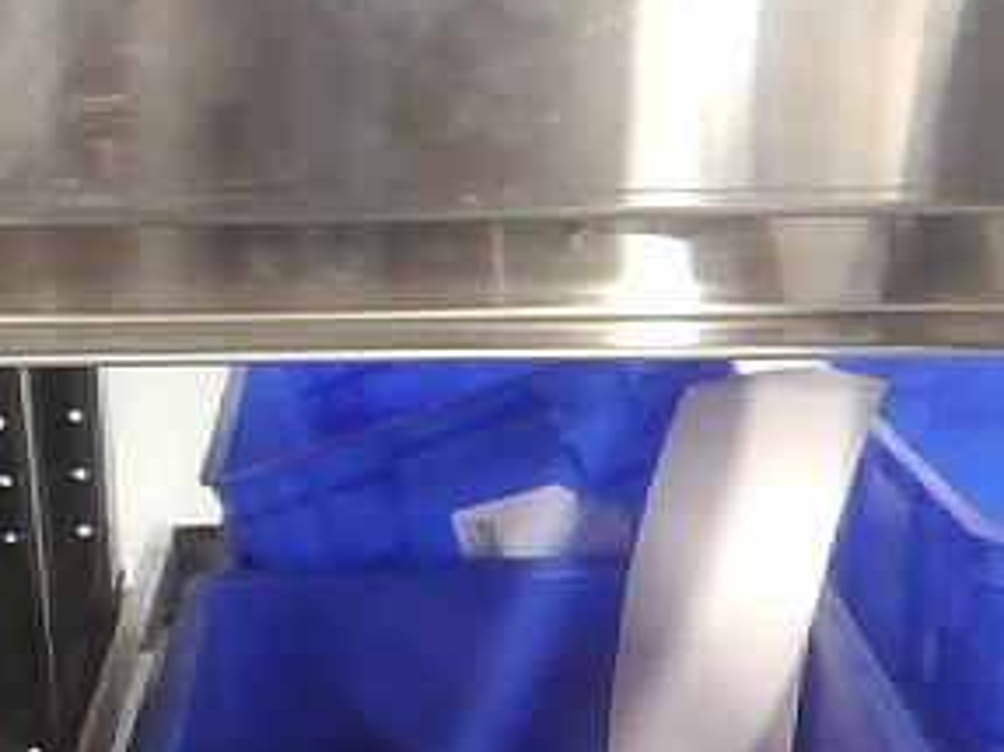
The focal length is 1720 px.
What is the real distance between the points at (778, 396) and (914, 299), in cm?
57.6
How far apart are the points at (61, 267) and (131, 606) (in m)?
0.958
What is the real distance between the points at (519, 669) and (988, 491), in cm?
63.8
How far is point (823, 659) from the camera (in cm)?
89.3
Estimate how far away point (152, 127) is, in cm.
35.1
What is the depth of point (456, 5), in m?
0.345
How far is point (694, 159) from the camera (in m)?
0.350
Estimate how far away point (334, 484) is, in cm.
100.3
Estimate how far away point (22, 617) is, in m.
1.330
